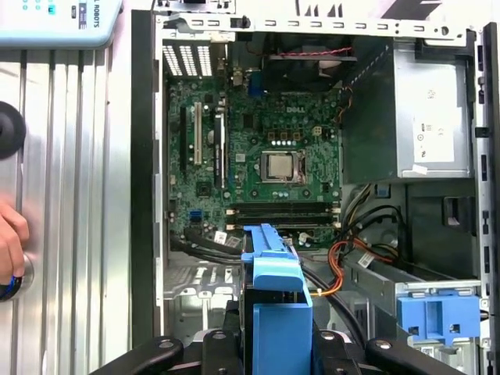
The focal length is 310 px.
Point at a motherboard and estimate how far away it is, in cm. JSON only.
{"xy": [254, 159], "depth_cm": 44.2}
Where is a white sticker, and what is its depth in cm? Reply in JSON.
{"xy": [367, 258], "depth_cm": 41.0}
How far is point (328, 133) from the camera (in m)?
0.450
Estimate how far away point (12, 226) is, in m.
0.411
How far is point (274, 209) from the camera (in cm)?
43.6
